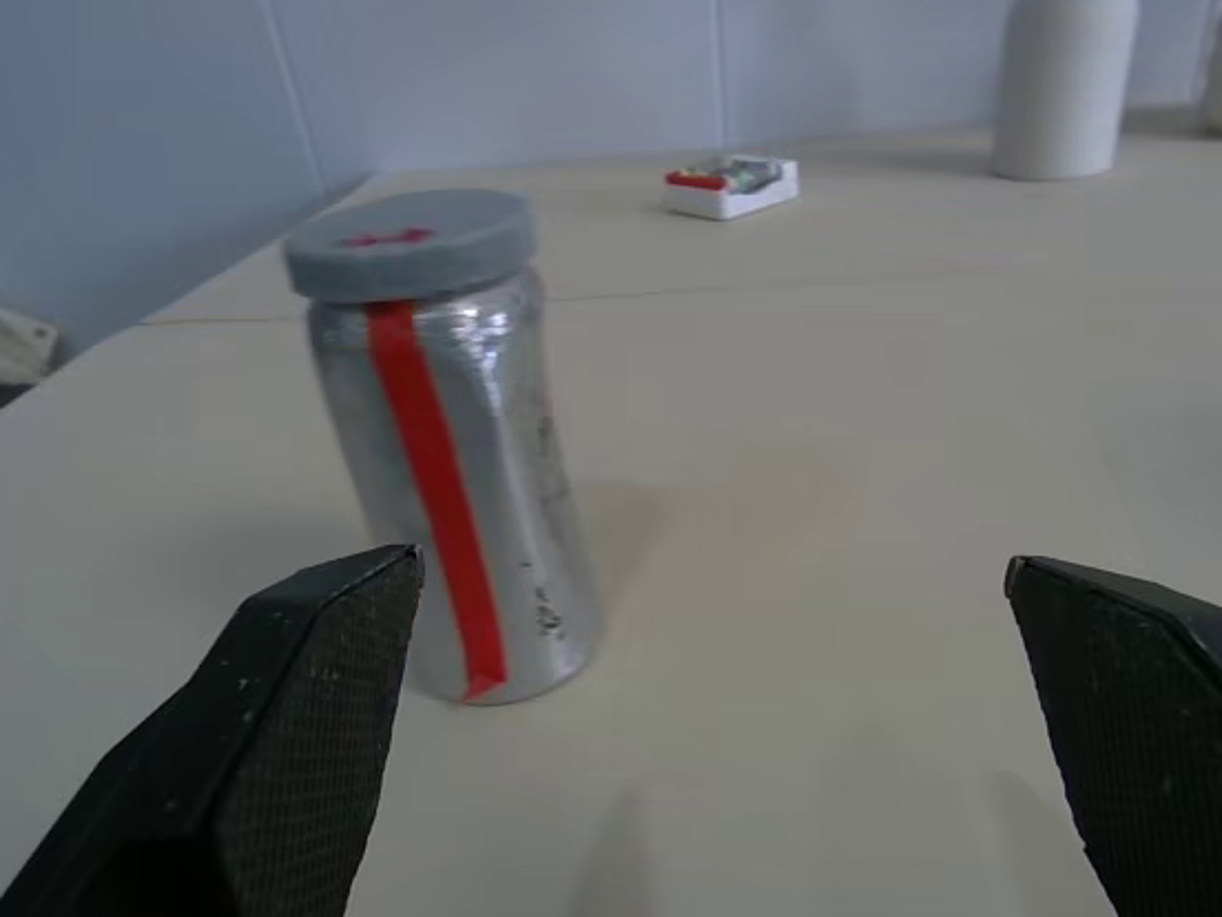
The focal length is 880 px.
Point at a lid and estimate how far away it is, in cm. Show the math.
Pixel: (421, 244)
Endpoints: (285, 263), (531, 228)
Size in the image = sqrt((531 - 285)^2 + (263 - 228)^2) = 248 px
Real size: about 4.8 cm
Depth = focal length * real size / size in the image = 880 * 4.8 / 248 = 17.0 cm
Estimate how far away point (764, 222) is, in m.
0.583
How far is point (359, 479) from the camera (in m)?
0.187
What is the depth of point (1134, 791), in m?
0.076
